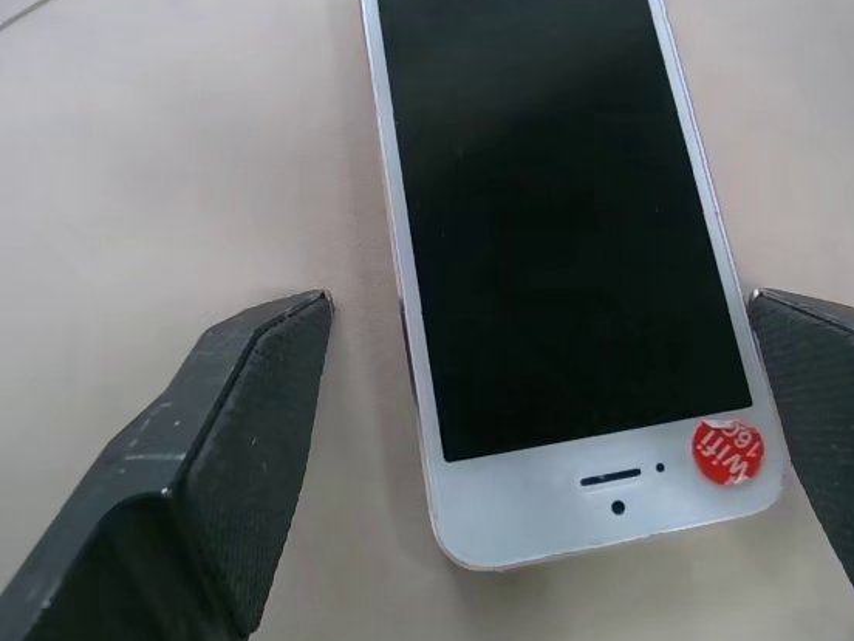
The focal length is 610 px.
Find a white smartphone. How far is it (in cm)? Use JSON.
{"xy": [593, 394], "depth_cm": 10.2}
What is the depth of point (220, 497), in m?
0.061
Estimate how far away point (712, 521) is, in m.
0.097
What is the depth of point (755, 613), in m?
0.102
